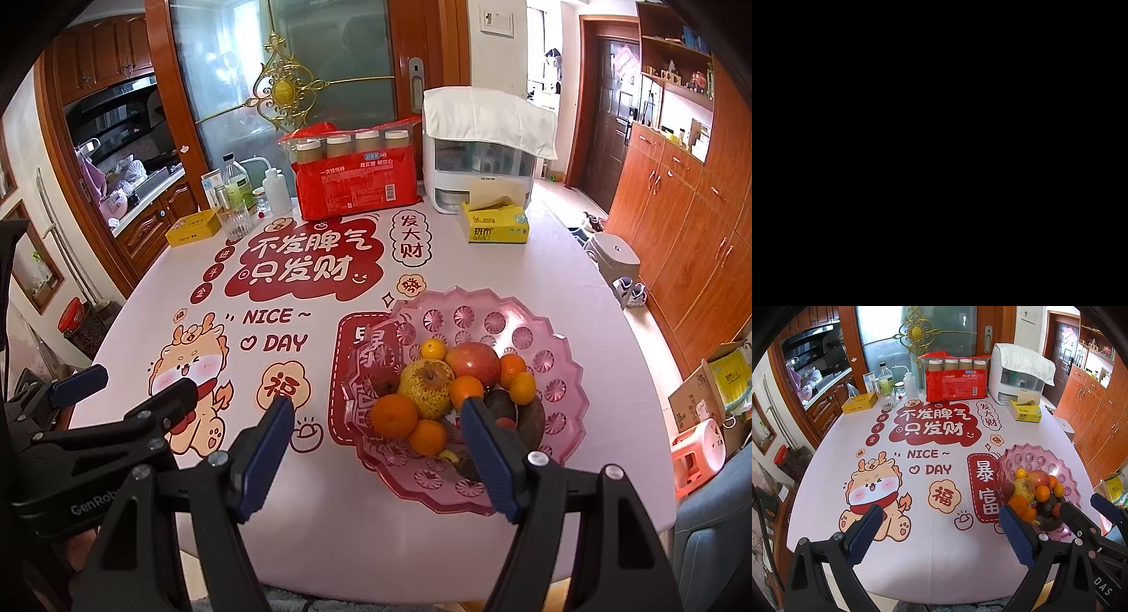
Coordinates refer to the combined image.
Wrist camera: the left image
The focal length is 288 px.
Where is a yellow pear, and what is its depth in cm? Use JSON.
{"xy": [428, 387], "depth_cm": 29.2}
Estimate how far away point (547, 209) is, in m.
0.646
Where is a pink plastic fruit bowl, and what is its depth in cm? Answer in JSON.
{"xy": [554, 357], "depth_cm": 30.9}
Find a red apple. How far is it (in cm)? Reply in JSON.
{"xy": [475, 363], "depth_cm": 31.0}
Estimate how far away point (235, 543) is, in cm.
4.8
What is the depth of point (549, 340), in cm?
31.8
